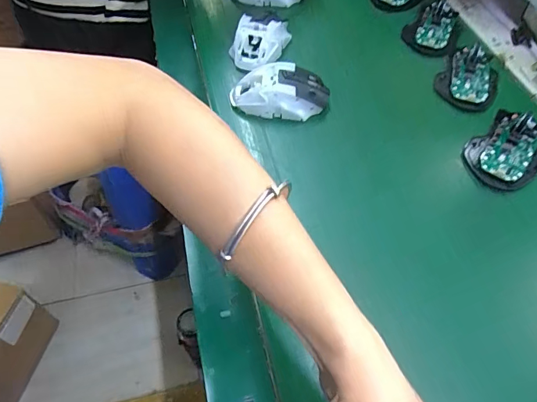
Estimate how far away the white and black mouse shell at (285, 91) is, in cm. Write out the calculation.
Endpoints: (231, 89), (329, 96)
Real size ≈ 11.9 cm
Size in pixels = √((329 − 231)² + (96 − 89)²) = 98 px
Focal length ≈ 410 px
Depth = focal length × real size / size in pixels = 410 × 11.9 / 98 = 49.8 cm
